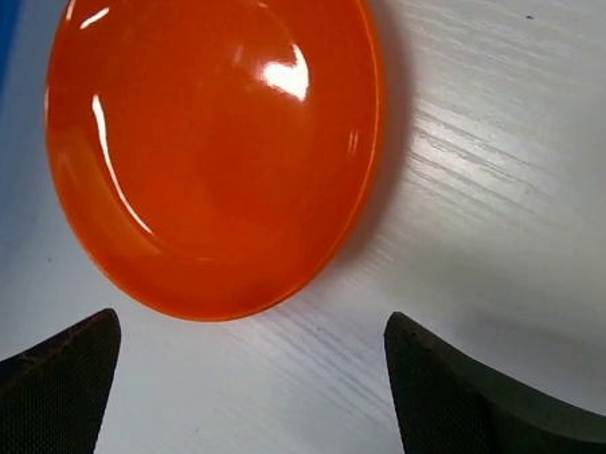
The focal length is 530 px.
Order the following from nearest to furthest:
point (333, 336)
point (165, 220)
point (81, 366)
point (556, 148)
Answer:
point (81, 366) < point (556, 148) < point (333, 336) < point (165, 220)

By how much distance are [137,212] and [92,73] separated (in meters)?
0.06

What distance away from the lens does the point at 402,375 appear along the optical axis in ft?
0.42

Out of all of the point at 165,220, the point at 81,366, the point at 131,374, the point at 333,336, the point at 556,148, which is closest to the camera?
the point at 81,366

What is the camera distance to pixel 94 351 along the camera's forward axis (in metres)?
0.12

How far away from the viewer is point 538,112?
0.514ft

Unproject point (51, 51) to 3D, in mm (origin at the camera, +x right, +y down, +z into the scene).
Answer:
(-104, -73, 216)

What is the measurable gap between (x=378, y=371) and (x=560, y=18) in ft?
0.40

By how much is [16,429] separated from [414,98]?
0.465ft

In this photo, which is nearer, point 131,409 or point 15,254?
point 131,409

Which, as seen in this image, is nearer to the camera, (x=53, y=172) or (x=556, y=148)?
(x=556, y=148)

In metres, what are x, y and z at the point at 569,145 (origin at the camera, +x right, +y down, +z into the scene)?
(0.075, -0.023, 0.154)

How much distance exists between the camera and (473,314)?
0.555 feet

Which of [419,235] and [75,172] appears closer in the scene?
[419,235]

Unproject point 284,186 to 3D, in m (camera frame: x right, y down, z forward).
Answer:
(-0.007, -0.014, 0.187)

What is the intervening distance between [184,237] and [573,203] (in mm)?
136

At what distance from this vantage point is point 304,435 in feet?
0.66

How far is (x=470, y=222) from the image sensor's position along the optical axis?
16.7cm

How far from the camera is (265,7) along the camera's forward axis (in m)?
0.18

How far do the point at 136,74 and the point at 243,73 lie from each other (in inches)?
1.94

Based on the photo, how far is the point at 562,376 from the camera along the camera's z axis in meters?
0.16

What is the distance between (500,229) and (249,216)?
8.6cm

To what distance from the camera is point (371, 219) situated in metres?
0.18
